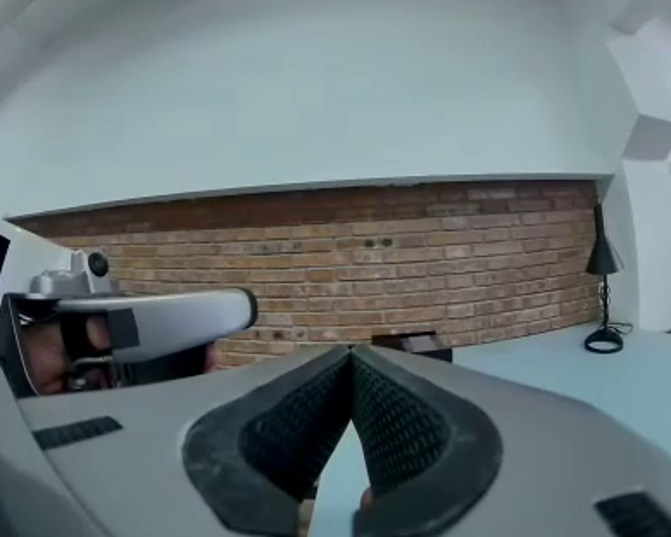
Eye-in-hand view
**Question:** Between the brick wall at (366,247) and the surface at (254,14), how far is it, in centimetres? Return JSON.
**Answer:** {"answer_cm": 128.1}

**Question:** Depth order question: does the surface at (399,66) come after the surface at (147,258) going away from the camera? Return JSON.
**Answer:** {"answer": false}

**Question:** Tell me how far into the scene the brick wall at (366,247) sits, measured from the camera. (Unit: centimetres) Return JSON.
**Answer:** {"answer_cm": 102.0}

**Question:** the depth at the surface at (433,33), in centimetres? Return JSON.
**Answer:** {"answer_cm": 80.4}

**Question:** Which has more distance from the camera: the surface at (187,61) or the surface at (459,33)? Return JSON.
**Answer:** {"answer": "surface at (187,61)"}

